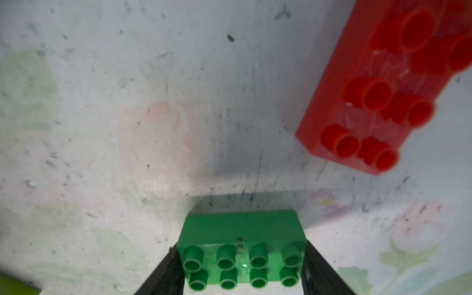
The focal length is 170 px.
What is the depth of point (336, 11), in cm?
6.0
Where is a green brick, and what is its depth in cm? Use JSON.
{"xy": [233, 247], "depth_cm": 8.0}
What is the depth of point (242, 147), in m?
0.081
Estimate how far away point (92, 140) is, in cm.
8.0
